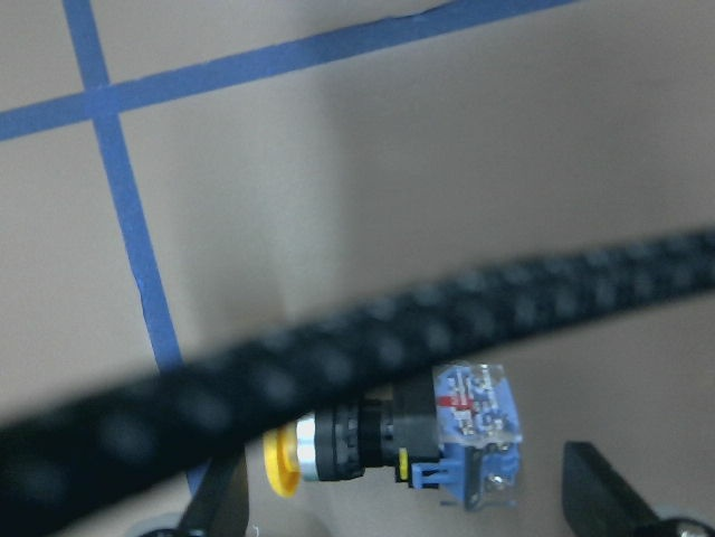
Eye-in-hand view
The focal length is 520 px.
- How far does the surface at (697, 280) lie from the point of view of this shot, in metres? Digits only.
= 0.181
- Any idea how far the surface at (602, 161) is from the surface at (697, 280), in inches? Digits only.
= 2.1
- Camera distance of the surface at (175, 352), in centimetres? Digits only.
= 19.2
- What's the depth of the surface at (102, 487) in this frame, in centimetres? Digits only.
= 14.6
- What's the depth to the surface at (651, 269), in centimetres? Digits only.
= 18.1
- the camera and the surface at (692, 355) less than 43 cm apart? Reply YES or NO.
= YES
